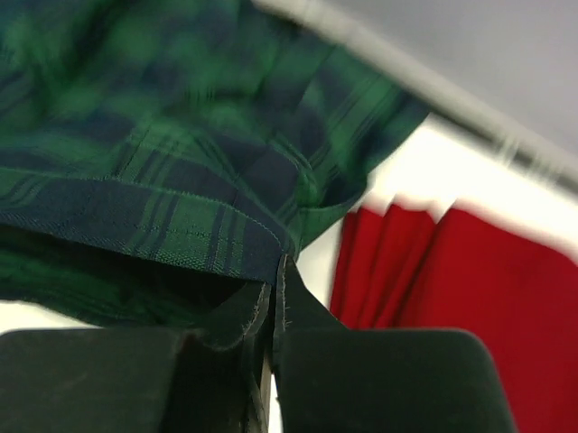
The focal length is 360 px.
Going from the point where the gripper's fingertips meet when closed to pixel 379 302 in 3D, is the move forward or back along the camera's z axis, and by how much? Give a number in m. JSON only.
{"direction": "forward", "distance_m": 0.138}

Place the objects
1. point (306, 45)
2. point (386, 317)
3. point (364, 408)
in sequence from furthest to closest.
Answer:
point (306, 45) > point (386, 317) > point (364, 408)

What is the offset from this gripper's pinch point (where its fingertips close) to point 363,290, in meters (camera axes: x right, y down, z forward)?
(0.064, 0.039, 0.140)

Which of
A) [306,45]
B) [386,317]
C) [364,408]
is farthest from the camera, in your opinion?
[306,45]

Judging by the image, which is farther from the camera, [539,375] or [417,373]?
[539,375]

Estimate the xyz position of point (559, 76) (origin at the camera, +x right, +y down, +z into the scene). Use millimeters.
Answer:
(249, -132, 327)

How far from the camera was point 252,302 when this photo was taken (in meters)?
0.10

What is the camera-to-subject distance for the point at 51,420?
0.03 m

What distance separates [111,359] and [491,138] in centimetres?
42.1

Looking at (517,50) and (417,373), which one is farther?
(517,50)

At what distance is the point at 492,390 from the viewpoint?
30 millimetres

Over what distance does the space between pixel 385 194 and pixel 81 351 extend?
1.041 ft

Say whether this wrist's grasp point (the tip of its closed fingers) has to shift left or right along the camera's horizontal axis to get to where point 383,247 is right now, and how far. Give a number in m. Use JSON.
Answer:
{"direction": "right", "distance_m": 0.083}

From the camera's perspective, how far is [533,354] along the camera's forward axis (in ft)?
0.95

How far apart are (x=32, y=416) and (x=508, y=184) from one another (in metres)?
0.41

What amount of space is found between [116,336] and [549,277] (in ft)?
1.18

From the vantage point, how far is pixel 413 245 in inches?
12.01

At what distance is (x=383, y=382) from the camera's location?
3.1cm

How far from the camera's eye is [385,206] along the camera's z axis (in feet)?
1.06

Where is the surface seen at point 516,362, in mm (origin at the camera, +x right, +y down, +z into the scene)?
(182, 115, 284)

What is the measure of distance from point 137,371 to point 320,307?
65mm

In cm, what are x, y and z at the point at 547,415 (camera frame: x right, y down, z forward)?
(20.2, 15.4, 27.7)

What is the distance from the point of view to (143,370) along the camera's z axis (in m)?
0.03

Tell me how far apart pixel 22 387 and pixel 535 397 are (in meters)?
0.35

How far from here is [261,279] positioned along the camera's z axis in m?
0.12

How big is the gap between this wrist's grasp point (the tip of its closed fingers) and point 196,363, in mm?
111

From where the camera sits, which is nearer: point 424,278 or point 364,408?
point 364,408
